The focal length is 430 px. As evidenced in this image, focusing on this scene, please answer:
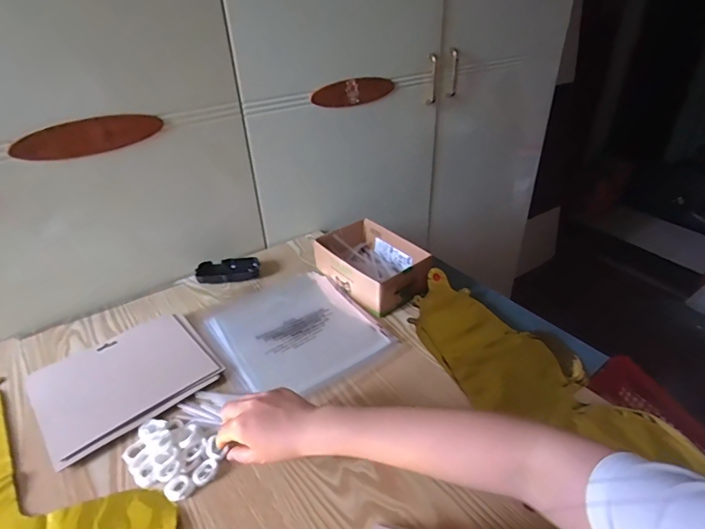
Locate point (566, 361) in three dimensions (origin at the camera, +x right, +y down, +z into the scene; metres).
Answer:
(0.325, 0.147, 0.633)

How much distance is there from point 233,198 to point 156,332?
301mm

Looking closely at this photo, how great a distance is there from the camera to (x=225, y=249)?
89.1 cm

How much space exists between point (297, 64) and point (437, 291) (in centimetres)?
78.5

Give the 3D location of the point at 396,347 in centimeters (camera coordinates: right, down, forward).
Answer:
(6.7, 12.2, 63.1)

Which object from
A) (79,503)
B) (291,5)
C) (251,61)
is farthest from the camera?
(251,61)

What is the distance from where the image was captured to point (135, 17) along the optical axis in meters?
0.669

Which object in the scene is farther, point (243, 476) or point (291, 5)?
point (291, 5)

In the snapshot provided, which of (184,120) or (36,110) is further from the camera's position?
(184,120)

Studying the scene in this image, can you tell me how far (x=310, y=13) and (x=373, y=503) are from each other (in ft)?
3.489

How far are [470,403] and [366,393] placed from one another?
139 mm

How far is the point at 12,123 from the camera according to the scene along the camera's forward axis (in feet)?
2.126

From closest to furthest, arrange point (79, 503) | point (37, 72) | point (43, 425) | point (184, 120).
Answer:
point (79, 503)
point (43, 425)
point (37, 72)
point (184, 120)

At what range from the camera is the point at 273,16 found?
1.110 m

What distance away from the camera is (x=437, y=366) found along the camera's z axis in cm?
61.7

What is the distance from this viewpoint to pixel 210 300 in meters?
0.763

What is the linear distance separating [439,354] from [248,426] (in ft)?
1.033

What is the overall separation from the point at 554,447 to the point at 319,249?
0.526 meters

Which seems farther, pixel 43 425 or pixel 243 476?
pixel 43 425

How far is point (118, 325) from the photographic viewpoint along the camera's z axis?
0.713 meters

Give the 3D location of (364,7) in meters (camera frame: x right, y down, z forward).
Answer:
(0.029, -0.584, 0.972)

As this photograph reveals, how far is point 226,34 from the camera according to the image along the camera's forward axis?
69.2cm

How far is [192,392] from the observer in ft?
1.902
